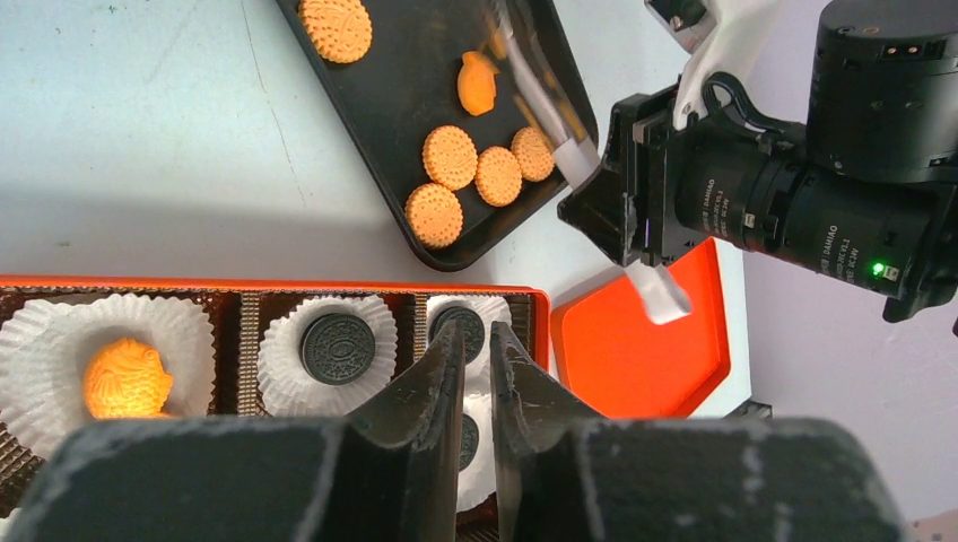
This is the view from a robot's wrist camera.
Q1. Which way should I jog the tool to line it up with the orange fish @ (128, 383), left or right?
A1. Left

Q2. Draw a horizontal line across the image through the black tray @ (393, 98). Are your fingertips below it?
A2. Yes

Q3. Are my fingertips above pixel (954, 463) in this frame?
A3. Yes

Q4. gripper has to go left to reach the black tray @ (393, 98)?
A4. Yes

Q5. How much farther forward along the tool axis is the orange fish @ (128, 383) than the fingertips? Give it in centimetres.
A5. Around 2.5 centimetres

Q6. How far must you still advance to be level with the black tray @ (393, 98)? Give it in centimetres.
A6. Around 23.8 centimetres

